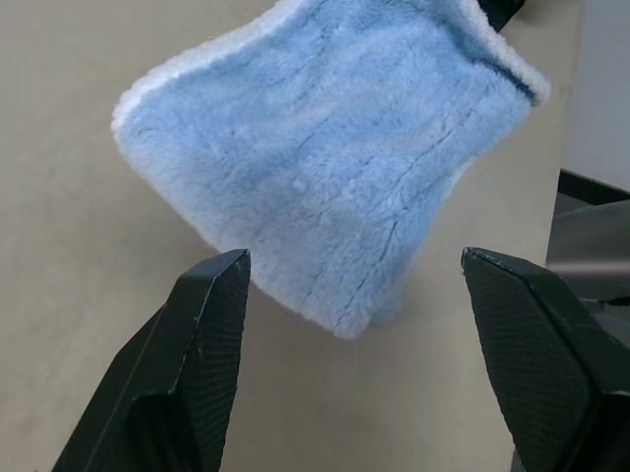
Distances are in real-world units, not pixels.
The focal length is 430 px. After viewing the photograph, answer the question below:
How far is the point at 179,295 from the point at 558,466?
66mm

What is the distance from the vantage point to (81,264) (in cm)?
16.4

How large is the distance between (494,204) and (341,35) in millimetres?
97

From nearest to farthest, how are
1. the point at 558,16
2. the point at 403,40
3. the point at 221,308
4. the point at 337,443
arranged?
the point at 221,308, the point at 337,443, the point at 403,40, the point at 558,16

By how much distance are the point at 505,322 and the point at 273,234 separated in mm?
74

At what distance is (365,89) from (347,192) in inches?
2.18

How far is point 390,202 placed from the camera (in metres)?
0.142

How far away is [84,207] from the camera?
0.176m

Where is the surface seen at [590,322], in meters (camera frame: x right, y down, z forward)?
(0.044, 0.014, 0.067)

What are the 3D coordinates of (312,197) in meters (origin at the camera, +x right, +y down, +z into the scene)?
(-0.001, -0.012, 0.138)

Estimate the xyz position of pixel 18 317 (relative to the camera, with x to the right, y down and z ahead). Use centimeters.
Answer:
(-10.8, 3.0, 15.4)

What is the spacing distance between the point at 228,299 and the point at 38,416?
0.335ft

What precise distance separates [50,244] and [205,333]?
132mm

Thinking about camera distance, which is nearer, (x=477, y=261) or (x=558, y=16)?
(x=477, y=261)

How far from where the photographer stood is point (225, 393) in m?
0.080

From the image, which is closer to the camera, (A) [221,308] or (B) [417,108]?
(A) [221,308]

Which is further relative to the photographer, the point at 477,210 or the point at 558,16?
the point at 558,16

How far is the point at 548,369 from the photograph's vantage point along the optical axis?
0.067 metres

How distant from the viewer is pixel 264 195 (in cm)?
13.8

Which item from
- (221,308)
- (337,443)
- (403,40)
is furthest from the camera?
(403,40)

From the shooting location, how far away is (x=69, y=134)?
197 mm

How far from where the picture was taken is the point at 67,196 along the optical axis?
17.9 centimetres

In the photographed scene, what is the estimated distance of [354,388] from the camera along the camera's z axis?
139mm
